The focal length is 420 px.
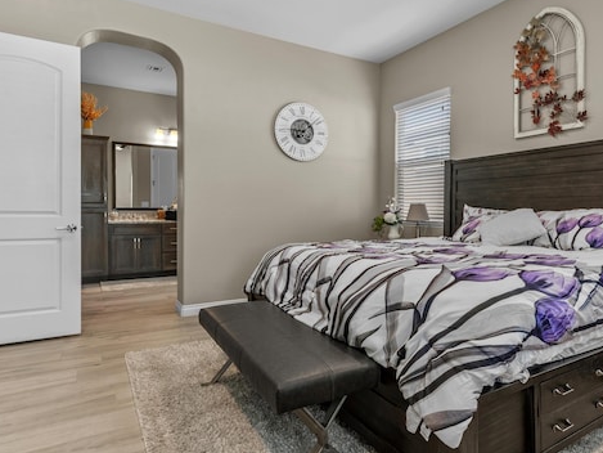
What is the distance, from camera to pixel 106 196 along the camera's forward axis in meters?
6.00

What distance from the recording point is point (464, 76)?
3971 mm

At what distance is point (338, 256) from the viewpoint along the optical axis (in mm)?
2288

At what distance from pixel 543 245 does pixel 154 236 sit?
5.30 meters

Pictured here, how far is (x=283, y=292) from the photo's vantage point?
2625 millimetres

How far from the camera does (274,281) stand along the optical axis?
2.78m

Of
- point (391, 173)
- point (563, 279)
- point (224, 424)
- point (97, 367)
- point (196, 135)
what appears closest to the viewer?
point (563, 279)

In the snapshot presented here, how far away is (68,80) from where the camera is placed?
3516 mm

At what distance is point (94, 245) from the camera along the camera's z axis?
19.9 feet

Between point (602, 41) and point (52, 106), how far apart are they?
163 inches

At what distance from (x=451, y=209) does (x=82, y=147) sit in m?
4.79

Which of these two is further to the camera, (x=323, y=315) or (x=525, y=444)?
(x=323, y=315)

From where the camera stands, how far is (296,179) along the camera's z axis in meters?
4.70

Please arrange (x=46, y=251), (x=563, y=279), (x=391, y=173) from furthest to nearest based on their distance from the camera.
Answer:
1. (x=391, y=173)
2. (x=46, y=251)
3. (x=563, y=279)

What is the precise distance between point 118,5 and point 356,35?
2.23 m

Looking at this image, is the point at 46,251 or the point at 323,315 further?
the point at 46,251

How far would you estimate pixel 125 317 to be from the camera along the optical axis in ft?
13.8

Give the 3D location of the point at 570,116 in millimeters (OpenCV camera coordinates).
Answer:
(2079, -852, 3059)

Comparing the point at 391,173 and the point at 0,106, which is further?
the point at 391,173

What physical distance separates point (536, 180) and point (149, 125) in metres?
5.77

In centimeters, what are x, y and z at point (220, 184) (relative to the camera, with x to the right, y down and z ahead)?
(-80, -42, 432)

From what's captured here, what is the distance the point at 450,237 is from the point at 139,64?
446 centimetres

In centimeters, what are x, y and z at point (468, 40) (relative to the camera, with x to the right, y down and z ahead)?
(161, -179, 392)
